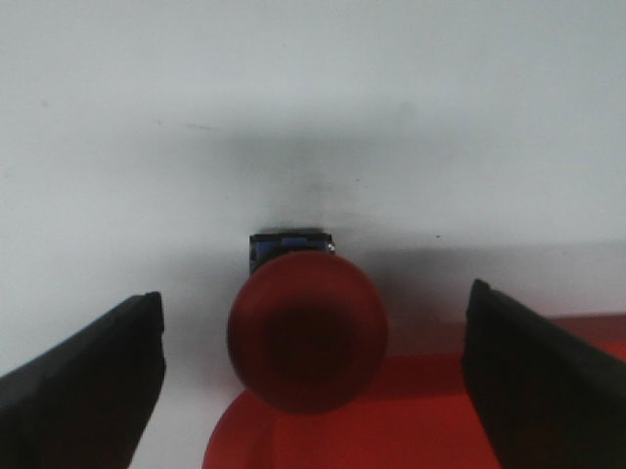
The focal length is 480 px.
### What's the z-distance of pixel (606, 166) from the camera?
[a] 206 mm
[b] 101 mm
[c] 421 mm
a

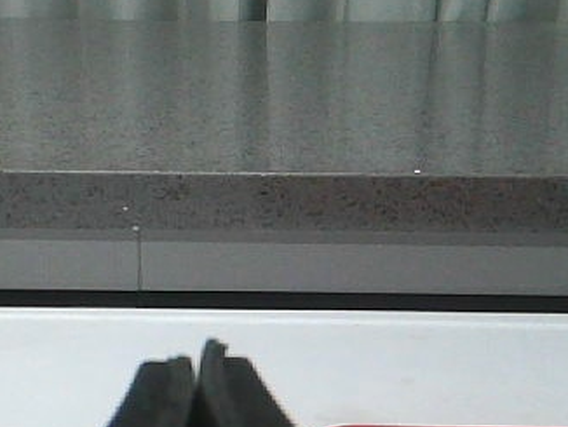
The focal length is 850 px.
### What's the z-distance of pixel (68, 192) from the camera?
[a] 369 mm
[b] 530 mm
b

